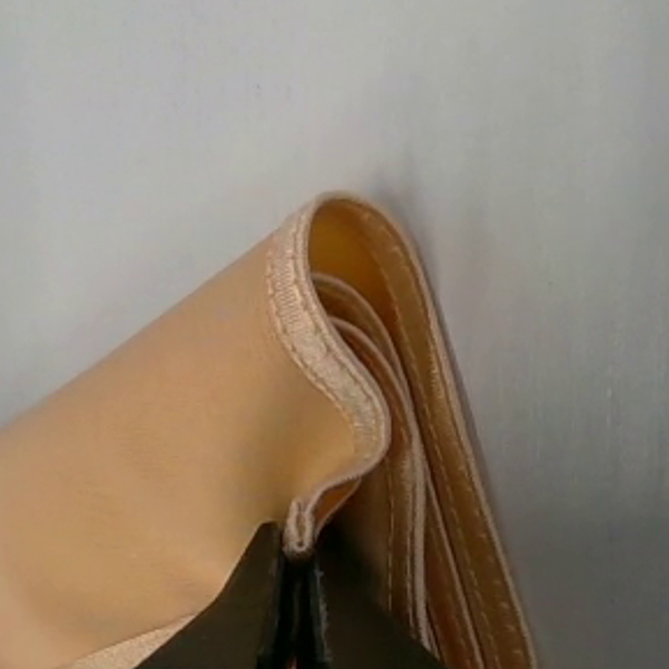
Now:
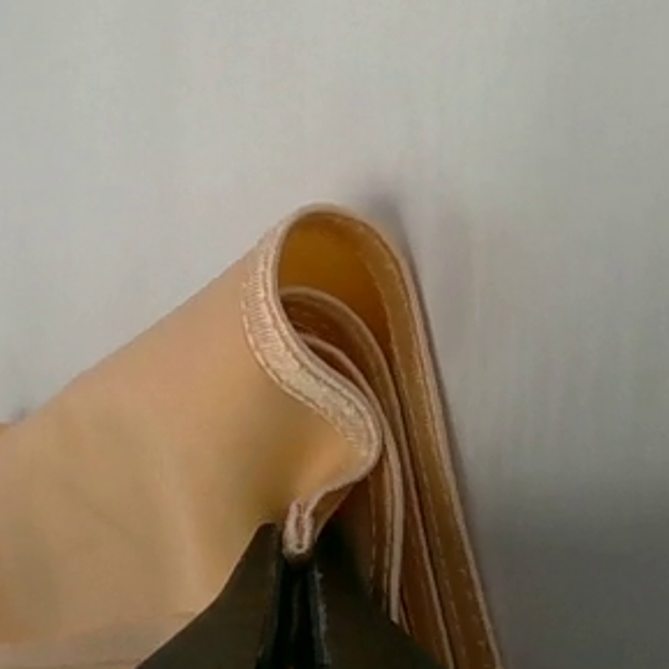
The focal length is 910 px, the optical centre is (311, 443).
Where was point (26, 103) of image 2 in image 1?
out of view
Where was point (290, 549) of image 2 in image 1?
on the gripper
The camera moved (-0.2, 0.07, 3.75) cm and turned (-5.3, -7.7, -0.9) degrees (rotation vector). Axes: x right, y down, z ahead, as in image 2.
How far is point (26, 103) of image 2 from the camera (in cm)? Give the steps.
In image 1: out of view, so can't triangulate
Depth ≈ 24.5 cm
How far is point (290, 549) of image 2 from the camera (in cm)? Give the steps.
In image 1: it moves with the camera, so can't triangulate
Depth ≈ 13.1 cm
